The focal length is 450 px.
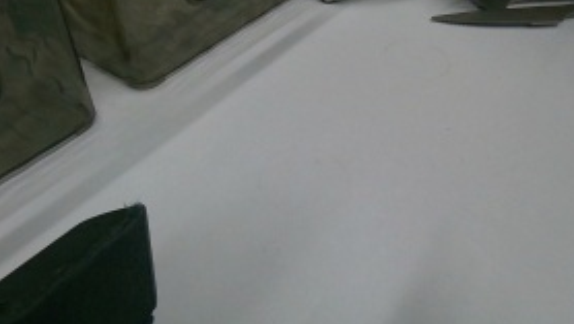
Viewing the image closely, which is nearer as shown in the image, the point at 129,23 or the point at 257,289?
the point at 257,289

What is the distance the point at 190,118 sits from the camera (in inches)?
8.58

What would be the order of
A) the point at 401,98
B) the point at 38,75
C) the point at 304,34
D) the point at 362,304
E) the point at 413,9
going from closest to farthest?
the point at 362,304
the point at 38,75
the point at 401,98
the point at 304,34
the point at 413,9

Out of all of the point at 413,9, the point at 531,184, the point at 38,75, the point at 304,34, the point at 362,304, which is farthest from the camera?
the point at 413,9

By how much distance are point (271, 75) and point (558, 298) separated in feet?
0.562

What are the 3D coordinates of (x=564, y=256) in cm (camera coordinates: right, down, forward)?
(11.4, 3.9, 17.0)

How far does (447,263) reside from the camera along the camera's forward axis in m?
0.167

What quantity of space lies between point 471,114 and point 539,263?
9.1cm

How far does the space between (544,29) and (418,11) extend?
89 millimetres

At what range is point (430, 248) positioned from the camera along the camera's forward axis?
17.1 cm

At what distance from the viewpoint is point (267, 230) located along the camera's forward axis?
0.574ft

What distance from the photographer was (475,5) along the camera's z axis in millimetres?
314

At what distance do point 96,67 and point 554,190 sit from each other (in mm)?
231

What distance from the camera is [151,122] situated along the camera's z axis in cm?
21.4

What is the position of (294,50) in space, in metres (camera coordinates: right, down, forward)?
(0.005, -0.063, 0.262)

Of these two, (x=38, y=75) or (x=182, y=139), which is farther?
(x=182, y=139)

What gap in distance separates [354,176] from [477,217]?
2.20 inches

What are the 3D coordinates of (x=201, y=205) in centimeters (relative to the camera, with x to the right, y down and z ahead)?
(-3.4, 1.8, 18.2)

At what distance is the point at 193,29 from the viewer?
0.233 meters

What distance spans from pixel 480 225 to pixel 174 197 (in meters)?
0.127

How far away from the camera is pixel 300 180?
19.3 cm

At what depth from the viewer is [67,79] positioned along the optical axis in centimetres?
18.9

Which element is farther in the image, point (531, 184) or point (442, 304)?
point (531, 184)
